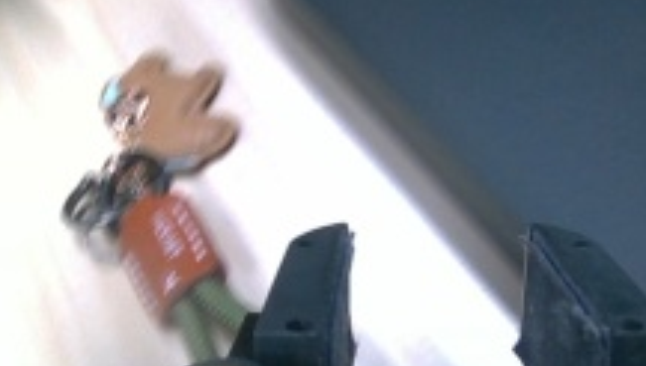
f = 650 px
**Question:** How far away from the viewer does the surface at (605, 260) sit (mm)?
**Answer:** 85 mm

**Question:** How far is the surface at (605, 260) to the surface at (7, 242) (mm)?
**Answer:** 185 mm

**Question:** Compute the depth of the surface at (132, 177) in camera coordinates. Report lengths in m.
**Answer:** 0.204 m

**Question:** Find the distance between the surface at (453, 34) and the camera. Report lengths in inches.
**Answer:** 8.2 in

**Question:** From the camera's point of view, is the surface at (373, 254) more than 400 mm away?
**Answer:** Nope

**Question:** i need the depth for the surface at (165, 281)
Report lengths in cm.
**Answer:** 17.3 cm

